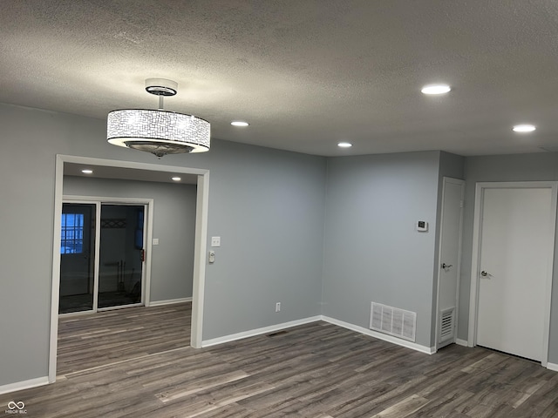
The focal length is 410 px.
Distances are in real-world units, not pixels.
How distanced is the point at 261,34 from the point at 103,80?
4.33 ft

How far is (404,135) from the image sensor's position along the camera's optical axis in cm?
407

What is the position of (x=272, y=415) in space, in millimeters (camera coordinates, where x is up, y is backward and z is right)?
(-1669, -3342, -53)

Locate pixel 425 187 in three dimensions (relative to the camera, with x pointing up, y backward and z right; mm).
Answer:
(260, -5047, 1788)

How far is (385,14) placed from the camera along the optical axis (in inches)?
61.0

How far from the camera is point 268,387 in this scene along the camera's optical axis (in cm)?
388

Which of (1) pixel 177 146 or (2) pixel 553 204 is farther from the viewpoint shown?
(2) pixel 553 204

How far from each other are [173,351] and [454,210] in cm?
382

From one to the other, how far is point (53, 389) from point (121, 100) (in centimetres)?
256

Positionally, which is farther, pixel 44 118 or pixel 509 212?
pixel 509 212

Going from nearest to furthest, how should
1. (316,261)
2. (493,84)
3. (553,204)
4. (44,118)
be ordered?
1. (493,84)
2. (44,118)
3. (553,204)
4. (316,261)

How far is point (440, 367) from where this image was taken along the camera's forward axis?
14.9ft

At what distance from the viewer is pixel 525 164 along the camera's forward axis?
16.0ft

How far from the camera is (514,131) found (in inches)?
142

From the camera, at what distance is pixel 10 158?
11.4ft

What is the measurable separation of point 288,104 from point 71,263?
5.40m

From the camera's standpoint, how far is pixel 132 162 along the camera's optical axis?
4168 millimetres

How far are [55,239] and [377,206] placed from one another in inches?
150

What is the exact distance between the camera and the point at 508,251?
505 cm

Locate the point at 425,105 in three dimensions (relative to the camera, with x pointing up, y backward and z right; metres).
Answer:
(0.72, -2.88, 1.01)

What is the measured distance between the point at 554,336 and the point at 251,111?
13.6 ft

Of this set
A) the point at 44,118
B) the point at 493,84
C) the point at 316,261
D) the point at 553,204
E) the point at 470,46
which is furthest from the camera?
the point at 316,261

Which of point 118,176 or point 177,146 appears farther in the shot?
point 118,176
